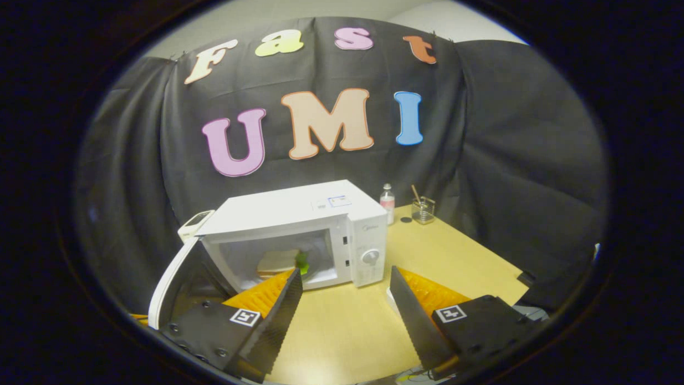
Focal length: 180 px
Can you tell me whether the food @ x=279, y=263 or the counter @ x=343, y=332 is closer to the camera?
The counter.
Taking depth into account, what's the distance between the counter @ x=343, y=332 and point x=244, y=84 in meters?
About 1.003 meters.
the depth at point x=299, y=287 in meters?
About 0.128 meters.
